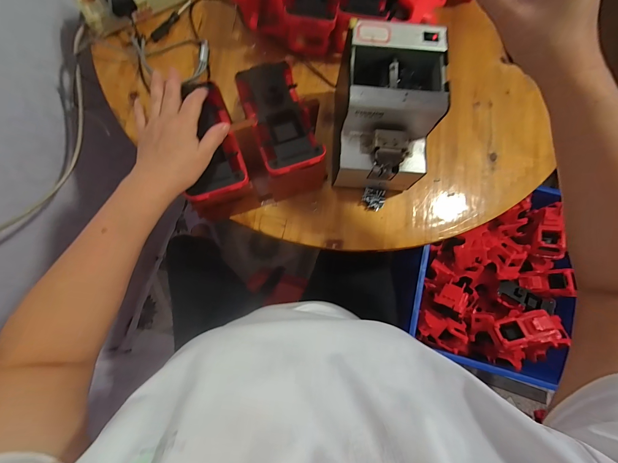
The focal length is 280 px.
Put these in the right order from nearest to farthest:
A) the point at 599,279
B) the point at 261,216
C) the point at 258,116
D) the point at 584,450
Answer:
the point at 584,450 < the point at 599,279 < the point at 258,116 < the point at 261,216

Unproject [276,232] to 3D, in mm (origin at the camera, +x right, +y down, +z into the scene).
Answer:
(-52, 2, 453)

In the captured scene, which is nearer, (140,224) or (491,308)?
(140,224)

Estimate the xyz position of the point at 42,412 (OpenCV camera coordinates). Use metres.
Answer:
(-0.233, 0.158, 0.247)

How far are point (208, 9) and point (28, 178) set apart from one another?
0.50 metres

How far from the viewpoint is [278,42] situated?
20.25 inches

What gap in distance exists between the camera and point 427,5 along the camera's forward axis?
46.8 cm

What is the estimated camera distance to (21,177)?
578 millimetres

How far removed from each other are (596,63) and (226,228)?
1.17 meters

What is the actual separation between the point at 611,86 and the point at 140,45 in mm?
618

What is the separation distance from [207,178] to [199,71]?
0.26 metres

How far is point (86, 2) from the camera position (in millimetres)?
473

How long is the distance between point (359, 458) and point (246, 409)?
7.5cm

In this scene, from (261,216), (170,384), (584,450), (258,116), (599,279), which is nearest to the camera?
(584,450)

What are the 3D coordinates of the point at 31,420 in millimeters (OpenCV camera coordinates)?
(-234, 160, 239)

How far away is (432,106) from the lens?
35.0 cm

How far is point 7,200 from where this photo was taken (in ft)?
1.89

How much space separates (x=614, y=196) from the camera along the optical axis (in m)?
0.24

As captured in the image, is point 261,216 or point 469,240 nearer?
point 261,216

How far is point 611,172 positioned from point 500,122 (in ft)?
1.06

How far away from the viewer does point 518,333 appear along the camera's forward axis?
0.80 metres

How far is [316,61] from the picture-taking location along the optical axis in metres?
0.51

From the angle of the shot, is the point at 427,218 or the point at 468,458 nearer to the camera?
the point at 468,458
